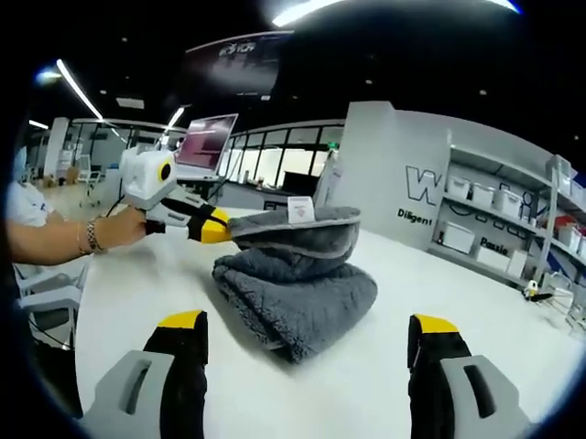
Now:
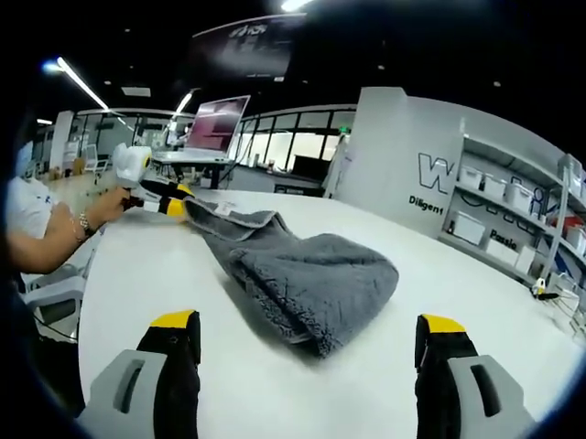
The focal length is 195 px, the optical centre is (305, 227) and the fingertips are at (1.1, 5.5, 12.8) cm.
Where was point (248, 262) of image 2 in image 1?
[230, 276]
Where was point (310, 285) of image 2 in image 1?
[286, 297]
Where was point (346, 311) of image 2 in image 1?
[319, 320]
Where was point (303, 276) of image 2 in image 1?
[280, 289]
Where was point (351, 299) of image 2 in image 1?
[324, 310]
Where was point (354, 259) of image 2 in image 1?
[332, 273]
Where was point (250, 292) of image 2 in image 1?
[232, 303]
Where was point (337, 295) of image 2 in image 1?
[311, 306]
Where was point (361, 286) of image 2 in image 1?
[337, 298]
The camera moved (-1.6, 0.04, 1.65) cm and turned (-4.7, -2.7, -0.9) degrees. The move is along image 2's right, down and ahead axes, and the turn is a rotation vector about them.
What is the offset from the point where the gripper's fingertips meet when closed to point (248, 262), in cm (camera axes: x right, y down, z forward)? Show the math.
Match in image 1: (230, 276)
Lens distortion: small
Corrected for the turn = (230, 276) rotated by (4.7, 2.7, 0.9) degrees = (241, 258)
Parallax in x = 241 - 248 = -7 px, too small to triangulate
Depth ≈ 18.7 cm
Right of the camera ≈ -5.7 cm
Down from the camera ≈ 3.4 cm
From the fingertips = (right, down, depth) - fingertips = (-5.7, 3.4, 18.7) - (1.1, 5.5, 12.8) = (-6.8, -2.1, 5.9) cm
Between the fingers? no
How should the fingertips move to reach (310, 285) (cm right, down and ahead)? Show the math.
Match in image 1: (286, 297)
Lens distortion: too large to triangulate
Depth ≈ 17.0 cm
Right of the camera ≈ 0.5 cm
Down from the camera ≈ 5.2 cm
From the fingertips = (right, down, depth) - fingertips = (0.5, 5.2, 17.0) - (1.1, 5.5, 12.8) = (-0.6, -0.3, 4.2) cm
Between the fingers? no
